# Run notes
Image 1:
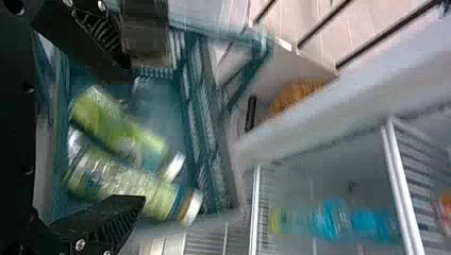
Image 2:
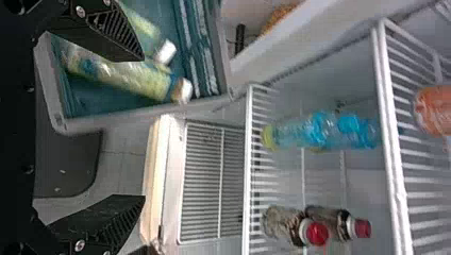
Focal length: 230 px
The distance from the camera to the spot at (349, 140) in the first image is 15.4 inches.
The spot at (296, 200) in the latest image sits 22.6 inches from the camera.
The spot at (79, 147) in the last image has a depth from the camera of 36.2 inches.
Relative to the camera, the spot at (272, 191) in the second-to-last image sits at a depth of 20.9 inches.
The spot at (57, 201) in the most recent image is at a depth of 35.8 inches.
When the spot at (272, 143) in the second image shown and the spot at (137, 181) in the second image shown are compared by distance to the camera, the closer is the spot at (272, 143) in the second image shown.
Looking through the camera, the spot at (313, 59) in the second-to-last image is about 46.5 inches away.
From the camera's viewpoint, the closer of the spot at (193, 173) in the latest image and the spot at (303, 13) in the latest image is the spot at (303, 13) in the latest image.
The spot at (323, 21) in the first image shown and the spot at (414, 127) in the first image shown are 34.5 inches apart.
